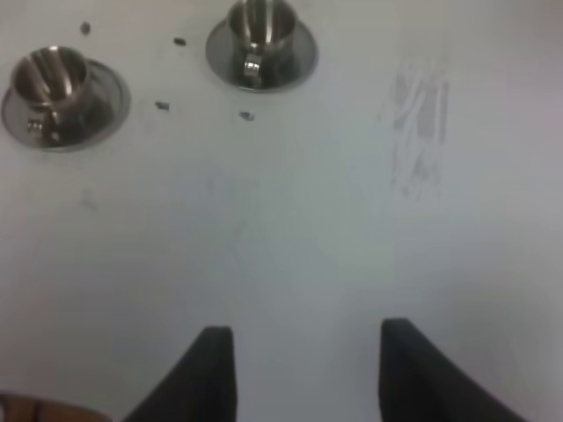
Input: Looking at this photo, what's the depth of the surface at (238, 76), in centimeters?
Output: 44.5 centimeters
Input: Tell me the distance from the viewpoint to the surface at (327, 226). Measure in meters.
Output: 0.388 meters
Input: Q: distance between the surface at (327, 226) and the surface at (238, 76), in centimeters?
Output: 15.3 centimeters
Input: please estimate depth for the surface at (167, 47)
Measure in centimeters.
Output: 47.2 centimeters
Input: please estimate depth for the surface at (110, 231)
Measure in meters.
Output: 0.382 meters
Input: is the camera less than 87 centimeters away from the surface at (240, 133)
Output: Yes
